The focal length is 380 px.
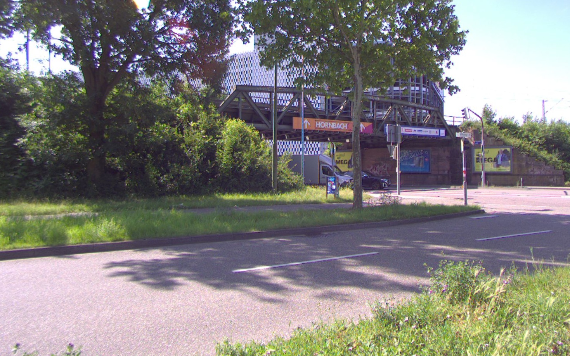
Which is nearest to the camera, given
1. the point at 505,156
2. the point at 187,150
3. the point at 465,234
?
the point at 465,234

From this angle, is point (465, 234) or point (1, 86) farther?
point (1, 86)

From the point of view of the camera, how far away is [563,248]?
7357mm

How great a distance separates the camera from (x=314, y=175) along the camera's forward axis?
30.9 metres

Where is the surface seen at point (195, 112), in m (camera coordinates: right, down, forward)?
(-5.87, -4.14, 25.00)

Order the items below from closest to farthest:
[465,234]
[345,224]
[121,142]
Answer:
[465,234], [345,224], [121,142]

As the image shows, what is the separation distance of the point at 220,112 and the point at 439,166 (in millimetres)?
26398

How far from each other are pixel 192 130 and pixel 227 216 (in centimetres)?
1310

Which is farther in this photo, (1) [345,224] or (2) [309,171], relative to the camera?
(2) [309,171]

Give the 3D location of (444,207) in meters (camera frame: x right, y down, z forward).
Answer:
(5.87, 1.04, 14.03)

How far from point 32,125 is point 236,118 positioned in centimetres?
1356

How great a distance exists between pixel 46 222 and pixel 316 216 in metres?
6.94

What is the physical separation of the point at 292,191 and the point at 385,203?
783 centimetres

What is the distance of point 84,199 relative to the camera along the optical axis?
17.4 meters

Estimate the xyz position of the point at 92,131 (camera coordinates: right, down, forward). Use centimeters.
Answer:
(-948, -223, 1892)

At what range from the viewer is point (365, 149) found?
48019 mm

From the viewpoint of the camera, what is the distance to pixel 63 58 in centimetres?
1873

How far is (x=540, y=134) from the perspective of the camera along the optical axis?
41.4 meters

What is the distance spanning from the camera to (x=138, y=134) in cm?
1873

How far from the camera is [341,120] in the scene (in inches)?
1427

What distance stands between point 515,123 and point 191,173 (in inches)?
1583

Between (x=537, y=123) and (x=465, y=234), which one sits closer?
(x=465, y=234)

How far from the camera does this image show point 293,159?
31.5 metres
